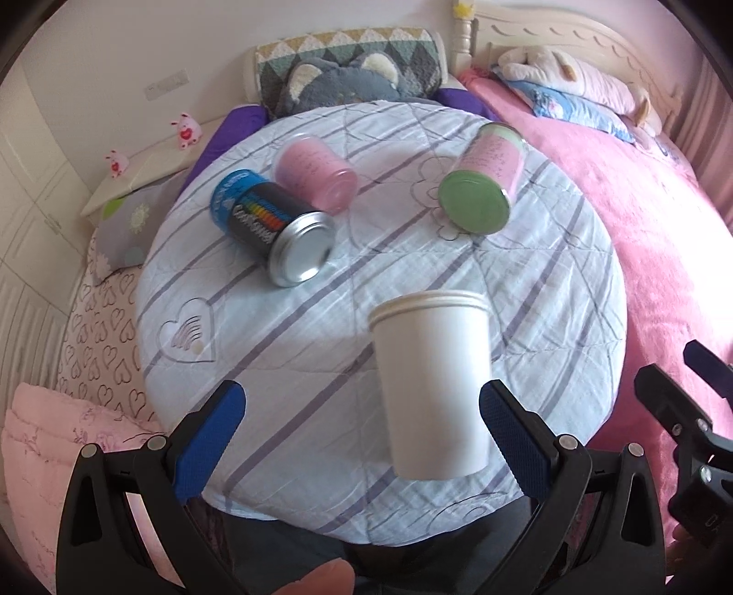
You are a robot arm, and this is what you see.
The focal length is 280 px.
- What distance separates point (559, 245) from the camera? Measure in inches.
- The depth is 8.9 in.
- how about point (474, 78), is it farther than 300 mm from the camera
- yes
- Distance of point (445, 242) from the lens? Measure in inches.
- Point (445, 242) sits about 9.3 in away.
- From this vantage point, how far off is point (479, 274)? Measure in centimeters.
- It's roughly 21.8 cm from the lens.
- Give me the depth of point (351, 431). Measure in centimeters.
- About 16.8 cm.
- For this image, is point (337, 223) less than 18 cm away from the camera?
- no
